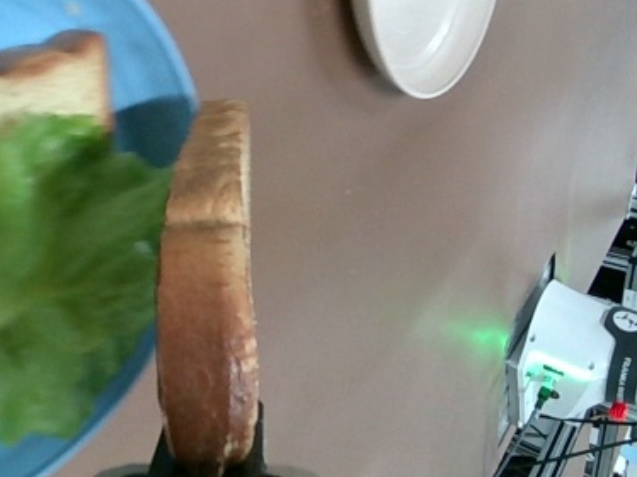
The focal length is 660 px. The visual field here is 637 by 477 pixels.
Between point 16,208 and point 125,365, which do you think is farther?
point 125,365

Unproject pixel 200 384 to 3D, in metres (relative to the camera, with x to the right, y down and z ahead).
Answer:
(-0.022, 0.027, 0.122)

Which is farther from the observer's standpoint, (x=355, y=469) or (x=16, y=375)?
(x=355, y=469)

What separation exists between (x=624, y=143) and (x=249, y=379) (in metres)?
1.394

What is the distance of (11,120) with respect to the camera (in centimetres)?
20.2

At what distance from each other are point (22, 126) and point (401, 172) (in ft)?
1.162

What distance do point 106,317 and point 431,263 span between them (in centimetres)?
42.9

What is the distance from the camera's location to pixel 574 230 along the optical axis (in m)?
1.140

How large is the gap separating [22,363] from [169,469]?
0.109m

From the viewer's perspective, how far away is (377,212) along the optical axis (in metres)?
0.502

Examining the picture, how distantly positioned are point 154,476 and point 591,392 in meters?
0.954

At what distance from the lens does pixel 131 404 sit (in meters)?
0.326

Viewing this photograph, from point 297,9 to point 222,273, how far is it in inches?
10.51

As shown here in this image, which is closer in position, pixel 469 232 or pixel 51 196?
pixel 51 196

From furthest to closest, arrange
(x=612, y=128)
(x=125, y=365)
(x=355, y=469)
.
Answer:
(x=612, y=128)
(x=355, y=469)
(x=125, y=365)

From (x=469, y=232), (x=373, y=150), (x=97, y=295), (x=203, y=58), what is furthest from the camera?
(x=469, y=232)

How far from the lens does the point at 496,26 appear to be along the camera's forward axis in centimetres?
61.3

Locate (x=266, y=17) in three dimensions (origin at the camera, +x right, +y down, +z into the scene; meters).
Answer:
(-0.027, -0.115, 0.337)

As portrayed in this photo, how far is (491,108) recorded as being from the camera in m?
0.654

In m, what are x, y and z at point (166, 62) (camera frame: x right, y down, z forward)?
(-0.062, -0.072, 0.261)

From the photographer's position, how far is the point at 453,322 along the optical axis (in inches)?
28.48

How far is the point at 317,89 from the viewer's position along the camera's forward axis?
0.394m

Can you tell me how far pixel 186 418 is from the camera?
12.4 cm
